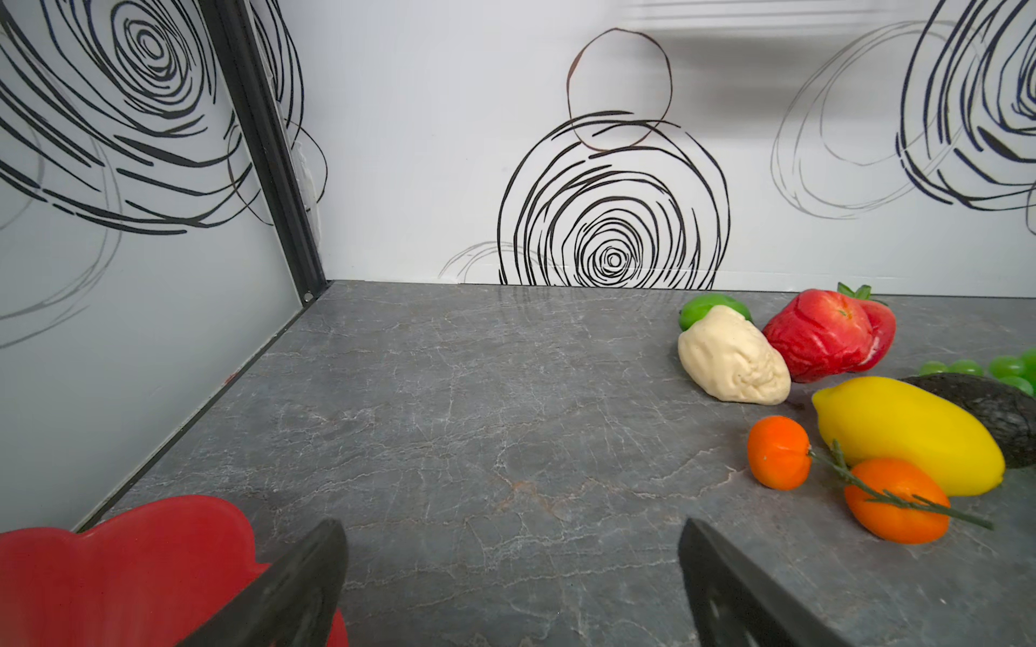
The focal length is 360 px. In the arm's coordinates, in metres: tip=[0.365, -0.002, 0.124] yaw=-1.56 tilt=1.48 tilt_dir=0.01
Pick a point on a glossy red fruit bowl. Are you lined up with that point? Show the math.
Glossy red fruit bowl: pixel (124, 585)
Where the gripper would land if lowered straight down: below the image
Error right in the image ~ -0.192 m
Error up in the image ~ 0.037 m
Image right, in the arm's axes = (cos(yaw), sin(yaw)) = (cos(-1.56), sin(-1.56)) = (0.011, -1.000)
Image up, in the arm's axes = (-sin(yaw), cos(yaw)) = (1.000, 0.011)
Move = error right * image right + error up * image up = -0.192 * (0.011, -1.000) + 0.037 * (1.000, 0.011) = (0.035, 0.192) m
New position = tip + move = (0.365, -0.002) + (0.035, 0.192) = (0.400, 0.190) m
Length of the move = sqrt(0.035**2 + 0.192**2) = 0.195 m
Lined up (within 0.02 m)? 0.195 >= 0.02, so no
